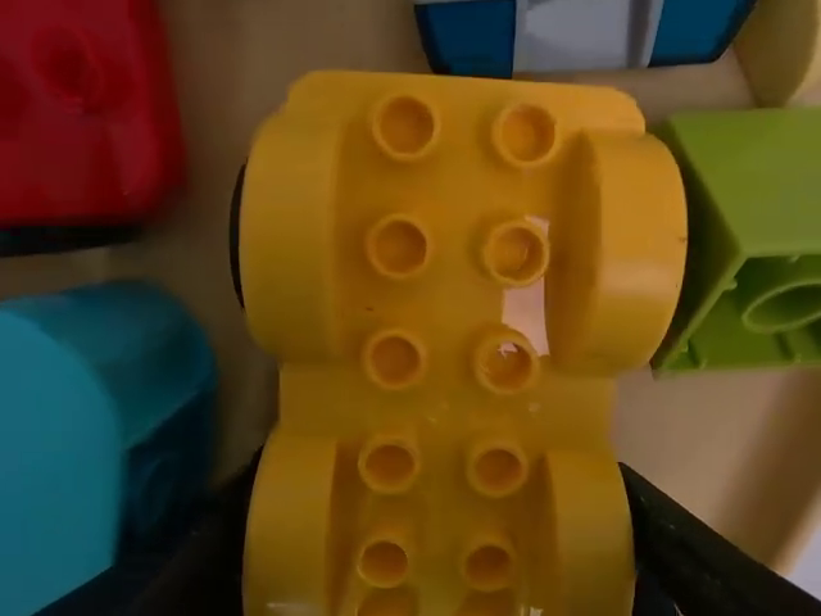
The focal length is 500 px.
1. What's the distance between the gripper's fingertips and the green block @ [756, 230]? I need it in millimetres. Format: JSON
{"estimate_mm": 69}
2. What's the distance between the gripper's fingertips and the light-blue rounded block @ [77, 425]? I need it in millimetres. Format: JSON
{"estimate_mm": 58}
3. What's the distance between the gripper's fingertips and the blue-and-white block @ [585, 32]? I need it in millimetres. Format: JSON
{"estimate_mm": 83}
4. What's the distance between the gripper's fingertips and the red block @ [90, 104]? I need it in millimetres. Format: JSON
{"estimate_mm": 82}
